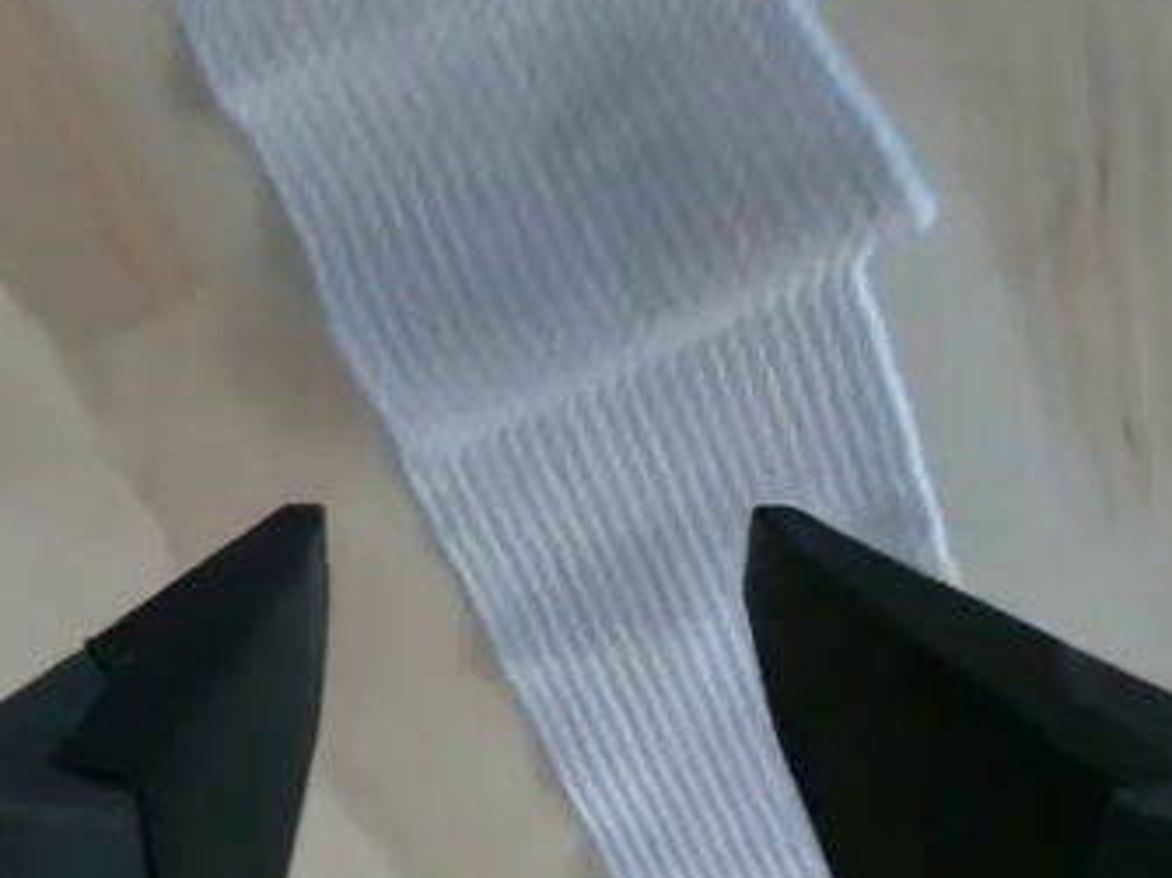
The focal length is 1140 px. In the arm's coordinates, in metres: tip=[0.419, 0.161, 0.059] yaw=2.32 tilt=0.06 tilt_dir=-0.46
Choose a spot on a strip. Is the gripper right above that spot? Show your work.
Strip: at (631, 428)
Where the gripper would land: (526, 322)
Offset right in the picture: about 0.017 m
Offset up in the picture: about -0.017 m
Picture right, in the arm's axes = (cos(yaw), sin(yaw)) = (cos(2.32), sin(2.32)) = (-0.681, 0.732)
Picture up, in the arm's axes = (-sin(yaw), cos(yaw)) = (-0.732, -0.681)
Move = offset right * picture right + offset up * picture up = 0.017 * (-0.681, 0.732) + (-0.017) * (-0.732, -0.681) = (0.001, 0.024) m
New position = tip + move = (0.419, 0.161) + (0.001, 0.024) = (0.420, 0.185) m
Distance to move = sqrt(0.001^2 + 0.024^2) = 0.024 m
Lined up (within 0.02 m)? 0.024 >= 0.02, so no
